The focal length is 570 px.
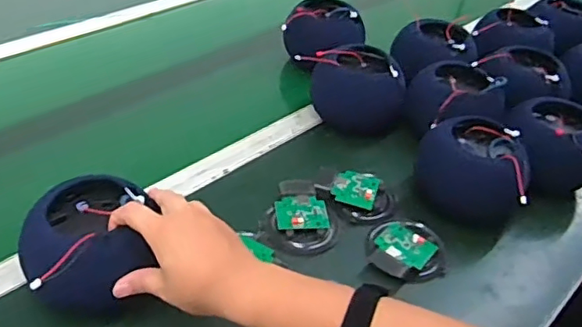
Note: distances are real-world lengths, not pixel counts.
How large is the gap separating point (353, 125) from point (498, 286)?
0.284 meters

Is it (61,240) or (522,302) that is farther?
(522,302)

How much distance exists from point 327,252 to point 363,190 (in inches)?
4.01

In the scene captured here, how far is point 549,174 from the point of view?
750mm

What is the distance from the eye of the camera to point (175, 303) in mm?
478

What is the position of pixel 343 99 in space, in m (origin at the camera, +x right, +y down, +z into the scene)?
(0.073, -0.089, 0.789)

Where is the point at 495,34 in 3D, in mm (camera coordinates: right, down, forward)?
(330, -208, 917)

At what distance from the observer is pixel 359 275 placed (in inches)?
24.54

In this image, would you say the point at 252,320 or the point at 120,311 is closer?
the point at 252,320

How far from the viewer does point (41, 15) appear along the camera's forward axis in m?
1.130

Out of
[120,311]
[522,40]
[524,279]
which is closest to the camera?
[120,311]

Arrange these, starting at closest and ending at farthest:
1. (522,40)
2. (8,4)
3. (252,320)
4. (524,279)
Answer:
(252,320) → (524,279) → (522,40) → (8,4)

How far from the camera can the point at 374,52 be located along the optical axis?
82.9 cm

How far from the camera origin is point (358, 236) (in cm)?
65.6

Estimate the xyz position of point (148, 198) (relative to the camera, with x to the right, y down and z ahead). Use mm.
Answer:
(-138, 34, 549)

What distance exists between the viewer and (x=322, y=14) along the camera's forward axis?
3.022 ft

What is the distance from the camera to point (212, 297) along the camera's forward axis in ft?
1.490

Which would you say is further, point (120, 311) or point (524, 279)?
point (524, 279)

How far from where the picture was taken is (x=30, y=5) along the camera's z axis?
1.114 metres

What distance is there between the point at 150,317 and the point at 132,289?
0.094 meters

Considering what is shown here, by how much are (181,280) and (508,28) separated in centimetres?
71.4

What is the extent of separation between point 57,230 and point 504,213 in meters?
0.518

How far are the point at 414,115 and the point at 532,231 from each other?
0.211m
